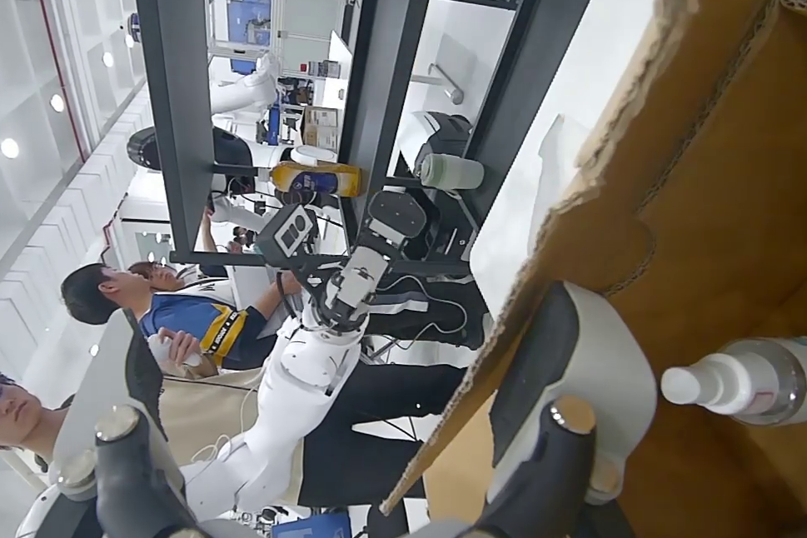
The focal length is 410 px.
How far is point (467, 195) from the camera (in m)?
1.04
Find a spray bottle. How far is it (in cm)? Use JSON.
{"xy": [771, 381], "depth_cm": 15.1}
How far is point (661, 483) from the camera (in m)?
0.22
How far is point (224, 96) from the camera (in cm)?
143.6
